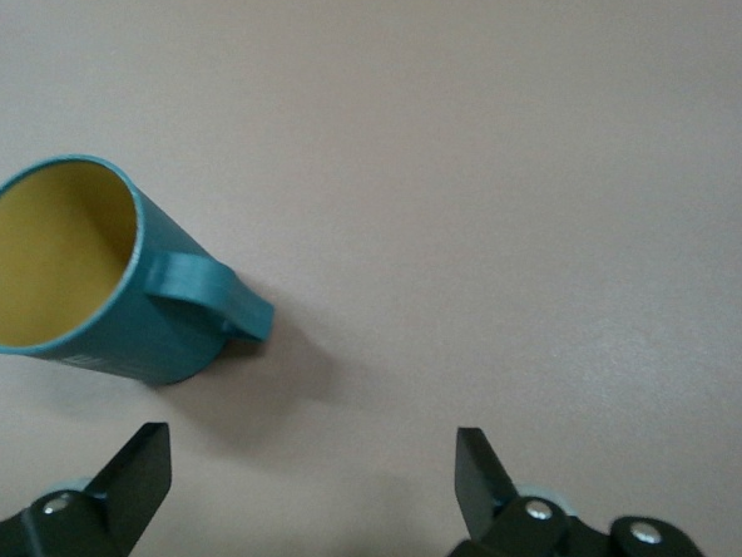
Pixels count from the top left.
Would panning the wrist camera slightly right bring the handle nearer the image centre?
No
Which way should the camera turn, left or right, for the handle to still be visible after whatever is at the centre of the current view has left the frame?
Left
